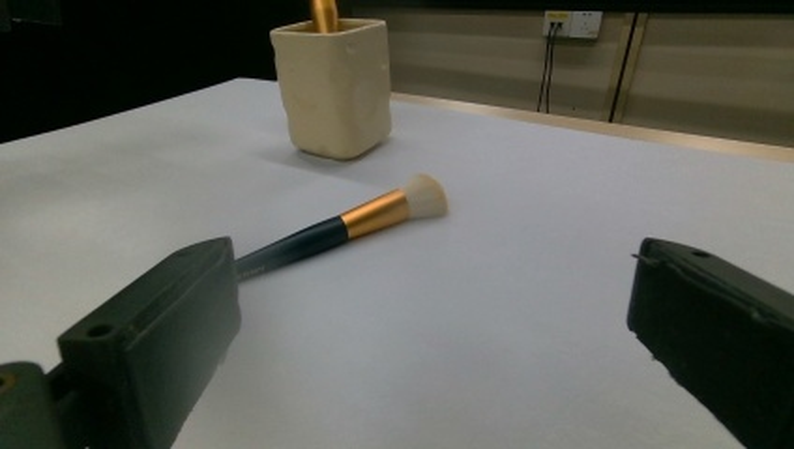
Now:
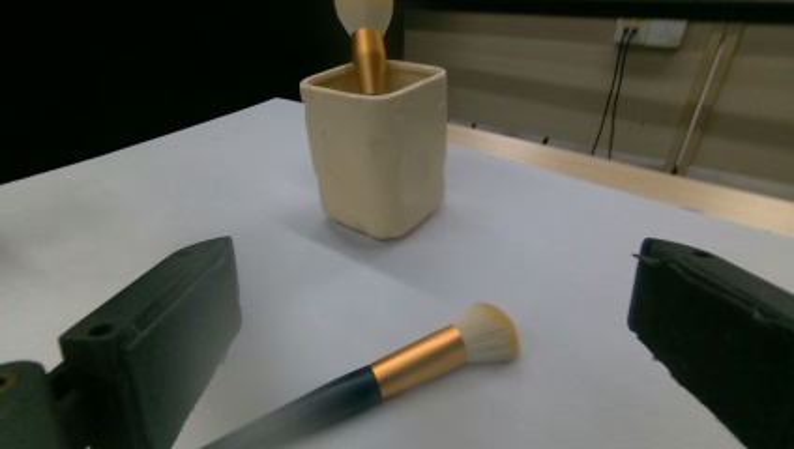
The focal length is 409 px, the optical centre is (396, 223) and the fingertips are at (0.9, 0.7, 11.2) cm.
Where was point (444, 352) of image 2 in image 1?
[393, 206]
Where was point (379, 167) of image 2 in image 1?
[337, 93]
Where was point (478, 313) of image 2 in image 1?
[416, 180]
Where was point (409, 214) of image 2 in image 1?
[363, 137]
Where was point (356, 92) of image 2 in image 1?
[315, 32]
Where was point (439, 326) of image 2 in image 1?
[388, 191]
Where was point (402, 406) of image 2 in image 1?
[363, 245]
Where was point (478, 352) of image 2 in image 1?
[417, 206]
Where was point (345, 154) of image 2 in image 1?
[309, 85]
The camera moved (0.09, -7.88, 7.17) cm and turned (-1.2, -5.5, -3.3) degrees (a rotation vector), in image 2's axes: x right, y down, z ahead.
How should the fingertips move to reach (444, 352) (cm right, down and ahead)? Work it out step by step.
In image 1: (393, 206)
Lens distortion: small
Without the rotation = (393, 206) rotated by (1.2, 5.5, 3.3) degrees = (434, 198)
Shift in y = 198 − 352 = -154 px
Pixels from centre = 198 − 223 = -25 px
Depth = (focal length × move down − pixels from centre × move ahead) ÷ shift = (409 × (-7.88) − (-25) × 7.17) ÷ (-154) = (-3222.92 − (-179.25)) ÷ (-154) = -3043.67 ÷ (-154) = 19.8 cm
Right of the camera = (x − centre x) × depth ÷ focal length = (444 − 396) × 19.8 ÷ 409 = 2.3 cm
Down from the camera = (y − centre y) × depth ÷ focal length = (352 − 223) × 19.8 ÷ 409 = 6.2 cm
From the fingertips = (right, down, depth) − fingertips = (2.3, 6.2, 19.8) − (0.9, 0.7, 11.2) = (1.4, 5.5, 8.6) cm
Between the fingers? no
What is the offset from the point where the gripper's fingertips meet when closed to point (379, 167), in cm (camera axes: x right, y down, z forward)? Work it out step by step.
In image 1: (337, 93)
Lens distortion: small
Without the rotation = (337, 93) rotated by (1.2, 5.5, 3.3) degrees = (384, 83)
Shift in y = 83 − 167 = -84 px
Pixels from centre = 83 − 223 = -140 px
Depth = (focal length × move down − pixels from centre × move ahead) ÷ shift = (409 × (-7.88) − (-140) × 7.17) ÷ (-84) = (-3222.92 − (-1003.8)) ÷ (-84) = -2219.12 ÷ (-84) = 26.4 cm
Right of the camera = (x − centre x) × depth ÷ focal length = (379 − 396) × 26.4 ÷ 409 = -1.1 cm
Down from the camera = (y − centre y) × depth ÷ focal length = (167 − 223) × 26.4 ÷ 409 = -3.6 cm
From the fingertips = (right, down, depth) − fingertips = (-1.1, -3.6, 26.4) − (0.9, 0.7, 11.2) = (-2.0, -4.3, 15.2) cm
Between the fingers? no
